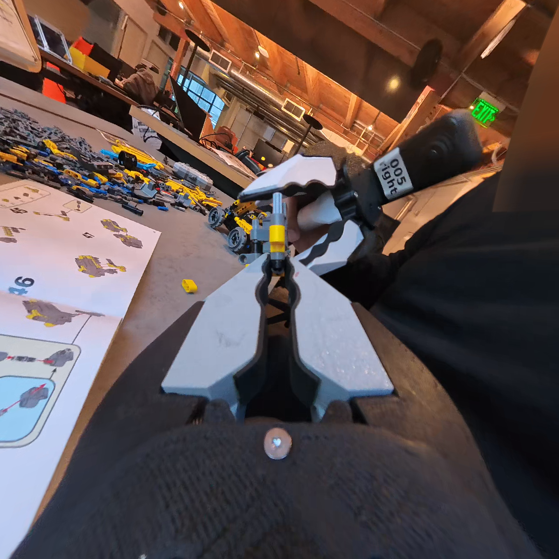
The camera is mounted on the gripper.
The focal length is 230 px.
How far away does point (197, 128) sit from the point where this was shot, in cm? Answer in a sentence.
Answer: Along the camera's viewing axis, point (197, 128) is 108.7 centimetres out.
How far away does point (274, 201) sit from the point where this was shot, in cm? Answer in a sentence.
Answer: Along the camera's viewing axis, point (274, 201) is 12.2 centimetres out.
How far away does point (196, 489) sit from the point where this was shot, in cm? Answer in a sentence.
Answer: Along the camera's viewing axis, point (196, 489) is 4.3 centimetres out.
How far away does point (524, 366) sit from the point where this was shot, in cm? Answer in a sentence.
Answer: Along the camera's viewing axis, point (524, 366) is 13.7 centimetres out.
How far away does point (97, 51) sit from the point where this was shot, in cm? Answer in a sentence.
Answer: Along the camera's viewing axis, point (97, 51) is 312.7 centimetres out.
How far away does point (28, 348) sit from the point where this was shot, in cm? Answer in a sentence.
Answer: Along the camera's viewing axis, point (28, 348) is 8.8 centimetres out.
